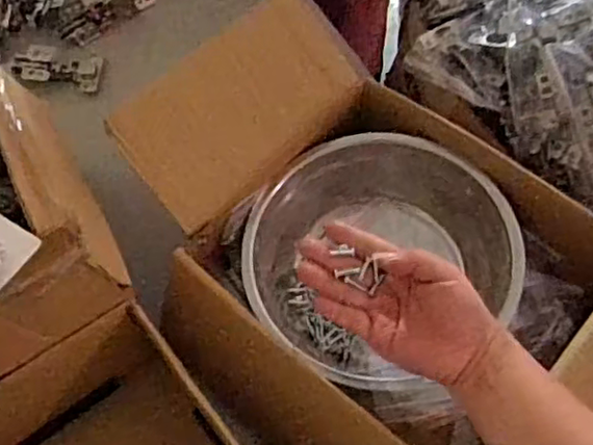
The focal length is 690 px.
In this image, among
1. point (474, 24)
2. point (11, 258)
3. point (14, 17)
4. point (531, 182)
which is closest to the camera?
point (11, 258)

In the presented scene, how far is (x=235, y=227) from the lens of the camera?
0.655 m

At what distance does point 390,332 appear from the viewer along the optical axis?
0.519m

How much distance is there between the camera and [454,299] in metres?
0.504

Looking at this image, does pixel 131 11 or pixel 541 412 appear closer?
pixel 541 412

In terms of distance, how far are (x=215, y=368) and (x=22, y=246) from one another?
0.230 metres

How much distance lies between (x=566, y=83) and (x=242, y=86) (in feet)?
1.098

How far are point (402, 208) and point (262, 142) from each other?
17.2cm

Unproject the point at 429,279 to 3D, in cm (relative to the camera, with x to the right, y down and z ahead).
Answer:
(9.7, 4.1, 50.4)

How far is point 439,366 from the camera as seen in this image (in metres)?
0.507

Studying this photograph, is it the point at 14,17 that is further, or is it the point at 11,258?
the point at 14,17

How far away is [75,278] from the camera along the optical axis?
20.95 inches

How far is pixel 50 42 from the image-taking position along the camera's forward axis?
0.872 metres

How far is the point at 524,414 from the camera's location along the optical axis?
48.2cm

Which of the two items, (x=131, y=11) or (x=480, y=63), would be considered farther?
(x=131, y=11)

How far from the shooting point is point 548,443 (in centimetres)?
47.2

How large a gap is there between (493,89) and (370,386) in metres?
0.382

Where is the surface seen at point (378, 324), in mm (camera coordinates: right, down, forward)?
(62, 77, 521)

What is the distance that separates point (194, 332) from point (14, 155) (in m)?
0.223

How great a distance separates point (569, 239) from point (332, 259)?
24.2 centimetres

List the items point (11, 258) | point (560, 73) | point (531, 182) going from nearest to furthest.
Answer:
point (11, 258), point (531, 182), point (560, 73)

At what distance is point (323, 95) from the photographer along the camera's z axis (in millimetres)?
663

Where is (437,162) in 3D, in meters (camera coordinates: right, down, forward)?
(0.141, -0.060, 0.690)
